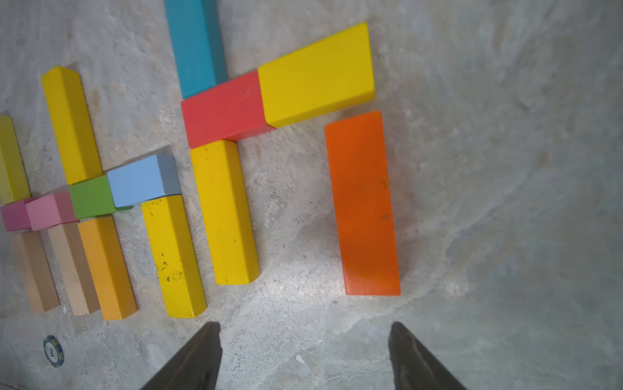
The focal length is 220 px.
What's the approach distance from the fingertips to the short yellow block at column 316, row 74? Reply in plain English.

About 71mm.

I need to center on the orange block at column 362, row 202. Shift left or right? Reply in plain English.

My answer: right.

How far should I advance the hand so its fingertips are level with the orange block at column 362, row 202? Reply in plain English.

40mm more.

Report the horizontal and vertical correction that brings the gripper in line with the short yellow block at column 316, row 74. Reply in plain English.

About 7mm right and 95mm up.

Before grasping, in my camera's picture, do I need to go up or down to point straight at the orange block at column 362, row 202? Reply in plain English.

Shift up.

